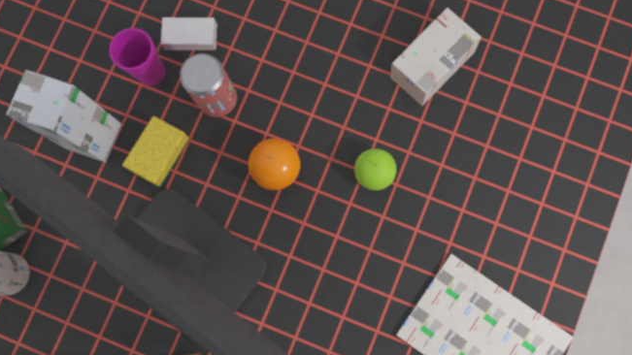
dist the book near (484, 337) to point (470, 50) (centimetres)	45.7
camera depth of the can near (208, 84) (centimetres)	101.9
distance from camera to point (1, 294) (centimetres)	106.8
range to the book near (484, 337) (centimetres)	102.9
